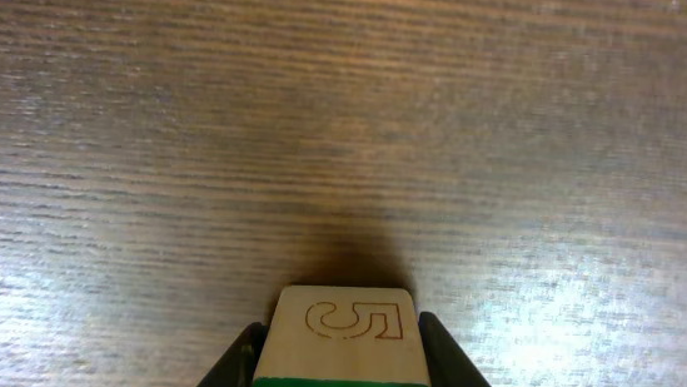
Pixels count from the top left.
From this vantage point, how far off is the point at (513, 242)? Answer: Around 9.8 centimeters.
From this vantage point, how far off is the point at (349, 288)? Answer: Around 9.4 centimeters.
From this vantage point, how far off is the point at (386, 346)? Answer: Around 7.6 centimeters.
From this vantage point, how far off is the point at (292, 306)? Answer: Around 8.7 centimeters.
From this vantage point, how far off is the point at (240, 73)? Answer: Around 8.5 centimeters.
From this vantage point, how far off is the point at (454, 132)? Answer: Around 9.0 centimeters.
